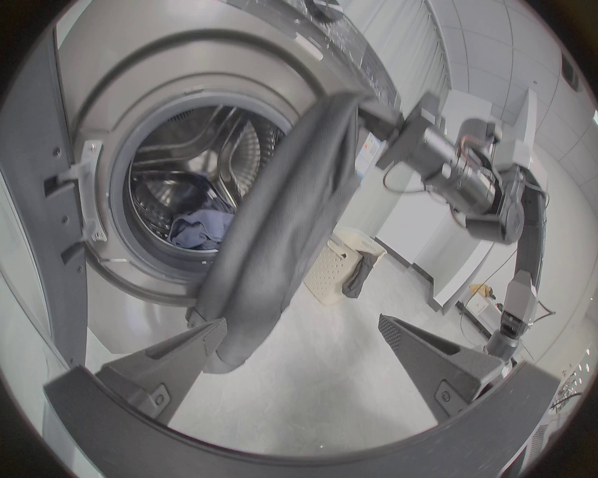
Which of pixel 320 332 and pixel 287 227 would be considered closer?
pixel 287 227

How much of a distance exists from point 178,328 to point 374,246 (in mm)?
1001

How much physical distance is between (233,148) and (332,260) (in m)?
0.596

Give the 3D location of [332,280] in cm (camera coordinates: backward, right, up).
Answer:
(-74.2, 15.8, -20.0)

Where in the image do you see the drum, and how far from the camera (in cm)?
[206,227], 31.5 cm

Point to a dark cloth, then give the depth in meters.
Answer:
(359, 274), 0.626 meters

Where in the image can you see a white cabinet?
(455, 250)

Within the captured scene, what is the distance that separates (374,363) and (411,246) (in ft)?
6.320

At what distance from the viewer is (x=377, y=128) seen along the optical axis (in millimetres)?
139

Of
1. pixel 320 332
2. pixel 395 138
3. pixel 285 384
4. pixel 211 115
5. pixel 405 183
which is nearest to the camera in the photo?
pixel 395 138

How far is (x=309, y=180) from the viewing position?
0.139m

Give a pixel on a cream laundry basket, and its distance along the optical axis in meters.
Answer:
(334, 263), 0.730 meters

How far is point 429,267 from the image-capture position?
2039 millimetres

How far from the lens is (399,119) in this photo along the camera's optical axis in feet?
0.385

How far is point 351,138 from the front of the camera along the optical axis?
13.1 cm

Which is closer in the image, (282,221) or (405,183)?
(282,221)

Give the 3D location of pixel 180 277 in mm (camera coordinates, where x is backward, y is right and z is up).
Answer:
(-243, -210, -70)

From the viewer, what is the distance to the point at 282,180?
14.8cm

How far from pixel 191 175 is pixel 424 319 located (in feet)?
5.909

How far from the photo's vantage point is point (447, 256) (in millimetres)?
1810

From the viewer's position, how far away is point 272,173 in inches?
5.82
